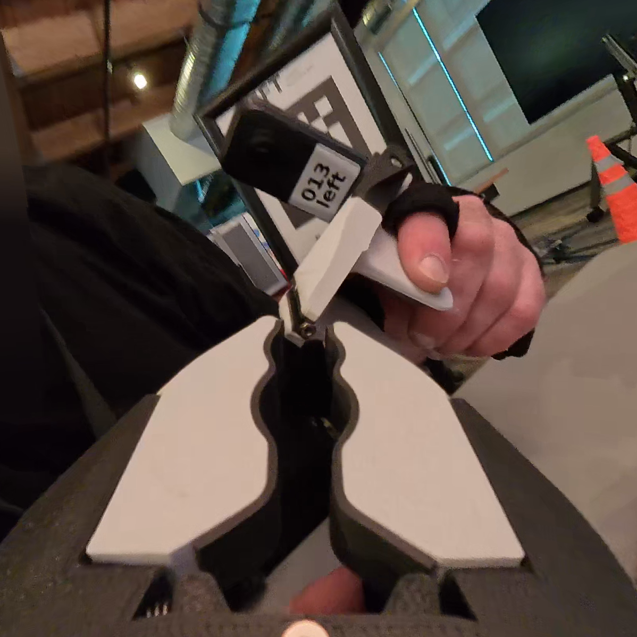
The estimated distance from point (519, 324) to the orange cone near (630, 198) is 252 centimetres.
The distance between the lens and the nut near (307, 329) is 15 centimetres.
Of the orange cone near (630, 198) and point (591, 474), the one sitting further away is the orange cone near (630, 198).
Between point (86, 604) and point (68, 396), the greater distance from the camera belongs to point (68, 396).
Of point (620, 261) and point (519, 324), the one nearer the lens is point (519, 324).
